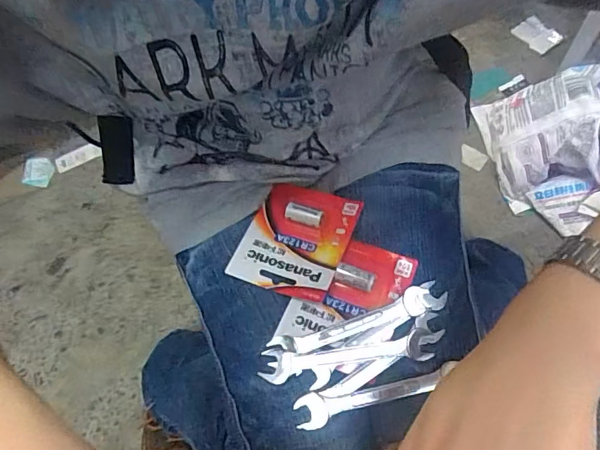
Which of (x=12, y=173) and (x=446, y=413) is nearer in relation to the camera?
(x=446, y=413)

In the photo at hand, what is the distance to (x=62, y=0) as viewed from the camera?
0.855ft

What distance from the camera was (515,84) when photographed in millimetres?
969

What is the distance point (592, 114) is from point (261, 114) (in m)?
0.589

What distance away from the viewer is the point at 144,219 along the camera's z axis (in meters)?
0.950

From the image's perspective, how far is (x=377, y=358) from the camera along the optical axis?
39.5 cm

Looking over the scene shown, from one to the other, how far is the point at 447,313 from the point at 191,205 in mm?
255

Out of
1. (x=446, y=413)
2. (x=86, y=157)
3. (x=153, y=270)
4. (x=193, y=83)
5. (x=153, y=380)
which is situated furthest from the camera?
(x=86, y=157)

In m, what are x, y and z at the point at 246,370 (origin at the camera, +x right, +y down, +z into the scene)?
(-0.044, 0.121, 0.409)

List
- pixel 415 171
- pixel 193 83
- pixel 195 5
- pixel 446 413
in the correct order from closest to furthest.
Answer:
pixel 446 413 → pixel 195 5 → pixel 193 83 → pixel 415 171

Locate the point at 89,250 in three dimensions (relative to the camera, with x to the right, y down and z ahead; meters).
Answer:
(-0.401, 0.049, 0.958)

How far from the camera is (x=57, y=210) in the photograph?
100.5cm

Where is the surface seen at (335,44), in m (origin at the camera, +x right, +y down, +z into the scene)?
(0.024, -0.120, 0.322)

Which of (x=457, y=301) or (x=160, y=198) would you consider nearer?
(x=457, y=301)

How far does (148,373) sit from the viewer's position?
2.240 feet

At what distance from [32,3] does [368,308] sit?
1.016 feet

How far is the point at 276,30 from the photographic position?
29.2cm

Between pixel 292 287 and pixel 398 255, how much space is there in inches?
3.88

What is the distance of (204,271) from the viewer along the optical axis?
0.454 metres

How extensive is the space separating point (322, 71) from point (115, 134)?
10.24 inches

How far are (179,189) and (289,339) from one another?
0.591ft

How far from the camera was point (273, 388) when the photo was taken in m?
0.395
